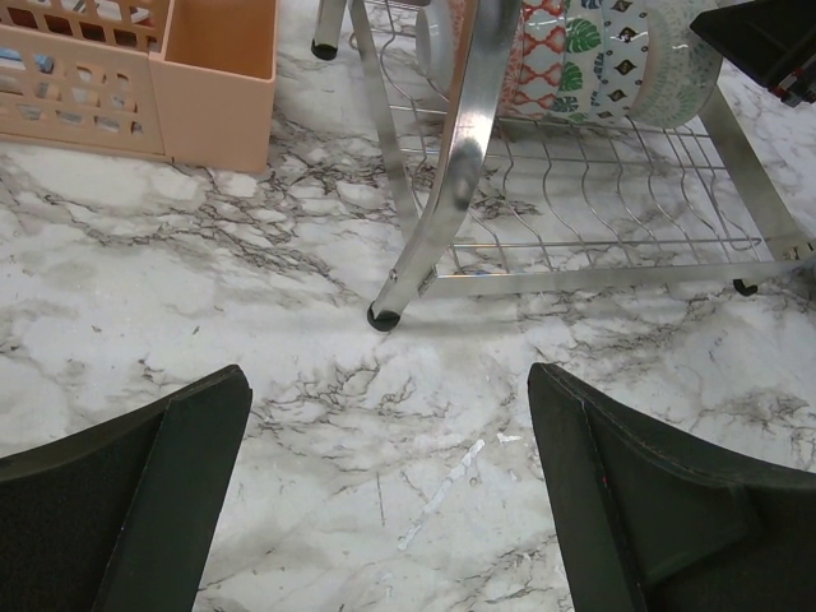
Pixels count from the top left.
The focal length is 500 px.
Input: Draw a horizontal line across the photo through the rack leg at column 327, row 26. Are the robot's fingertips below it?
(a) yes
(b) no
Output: a
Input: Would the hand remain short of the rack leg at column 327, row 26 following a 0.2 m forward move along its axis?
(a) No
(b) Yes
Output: b
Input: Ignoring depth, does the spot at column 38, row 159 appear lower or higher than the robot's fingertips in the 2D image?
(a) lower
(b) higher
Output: b
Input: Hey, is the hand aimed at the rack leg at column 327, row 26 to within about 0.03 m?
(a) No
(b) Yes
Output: a
